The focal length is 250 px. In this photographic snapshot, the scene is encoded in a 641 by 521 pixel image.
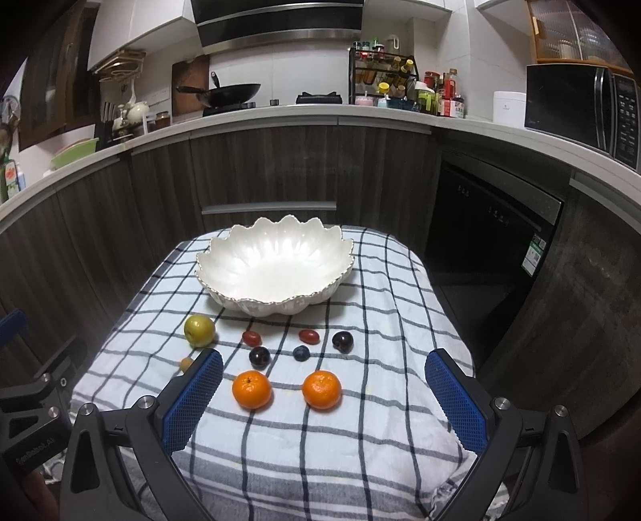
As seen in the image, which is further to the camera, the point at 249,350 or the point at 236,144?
the point at 236,144

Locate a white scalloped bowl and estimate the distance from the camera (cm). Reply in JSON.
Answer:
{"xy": [276, 264], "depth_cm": 49.3}

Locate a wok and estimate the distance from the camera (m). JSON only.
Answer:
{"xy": [230, 93], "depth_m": 0.822}

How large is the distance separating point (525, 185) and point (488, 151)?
7.11 inches

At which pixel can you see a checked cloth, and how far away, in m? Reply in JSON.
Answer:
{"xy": [360, 433], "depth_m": 0.227}

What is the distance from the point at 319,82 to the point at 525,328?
1441 mm

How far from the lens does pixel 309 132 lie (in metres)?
0.781

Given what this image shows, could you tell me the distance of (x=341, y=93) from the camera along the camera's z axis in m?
1.100

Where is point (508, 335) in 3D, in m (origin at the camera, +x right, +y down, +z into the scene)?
(0.442, 0.141, 0.458)

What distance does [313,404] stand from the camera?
245mm

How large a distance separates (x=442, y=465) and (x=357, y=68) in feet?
4.534

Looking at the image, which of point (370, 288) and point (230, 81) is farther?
point (230, 81)

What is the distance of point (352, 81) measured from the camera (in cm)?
95.1

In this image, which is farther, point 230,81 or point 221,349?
point 230,81

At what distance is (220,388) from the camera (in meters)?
0.270

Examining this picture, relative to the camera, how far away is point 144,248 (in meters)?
1.014

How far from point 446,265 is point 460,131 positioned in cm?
48.1

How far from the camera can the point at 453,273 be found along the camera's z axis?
2.556 feet

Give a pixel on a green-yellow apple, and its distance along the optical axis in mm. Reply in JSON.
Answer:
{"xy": [199, 330], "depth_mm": 305}

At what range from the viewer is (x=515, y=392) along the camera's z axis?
1.329 ft

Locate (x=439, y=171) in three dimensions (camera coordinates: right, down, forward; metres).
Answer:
(0.441, -0.401, 0.809)

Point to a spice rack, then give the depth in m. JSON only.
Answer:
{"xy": [384, 80], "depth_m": 0.929}

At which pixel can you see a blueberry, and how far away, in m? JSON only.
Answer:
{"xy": [300, 353], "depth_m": 0.311}
